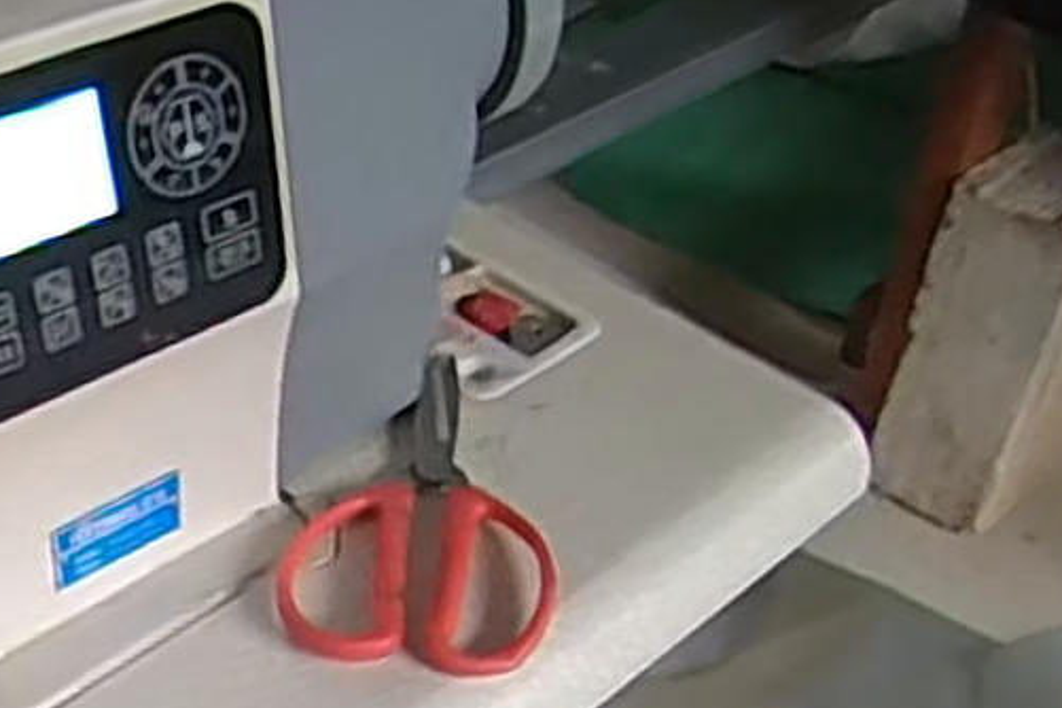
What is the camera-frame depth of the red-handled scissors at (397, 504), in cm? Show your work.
Edge pixels: (437, 354), (437, 673)
True size across the view ≈ 12.8 cm
Size in pixels = 673 - 354 = 319 px
Focal length ≈ 1590 px
Distance from the camera = focal length · true size / size in pixels = 1590 · 12.8 / 319 = 63.8 cm
